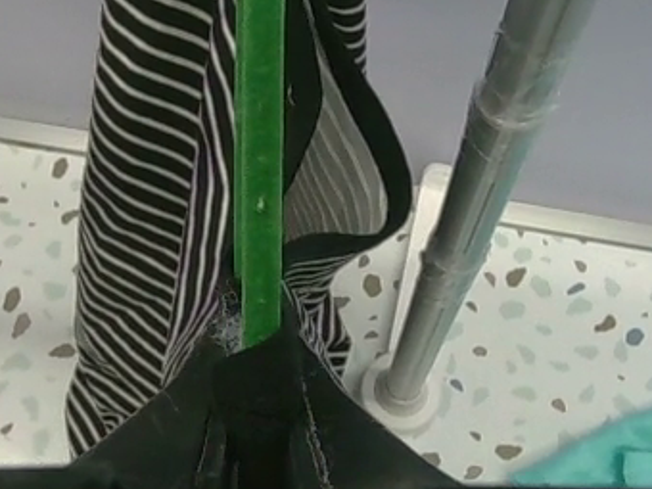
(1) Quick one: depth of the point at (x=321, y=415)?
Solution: It's roughly 96 mm from the lens.
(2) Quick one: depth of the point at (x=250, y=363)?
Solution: It's roughly 112 mm from the lens.
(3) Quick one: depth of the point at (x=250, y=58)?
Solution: It's roughly 98 mm from the lens.
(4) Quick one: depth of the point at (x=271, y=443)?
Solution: It's roughly 96 mm from the lens.
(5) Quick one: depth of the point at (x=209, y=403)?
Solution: It's roughly 99 mm from the lens.
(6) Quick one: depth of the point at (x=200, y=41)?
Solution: It's roughly 238 mm from the lens.
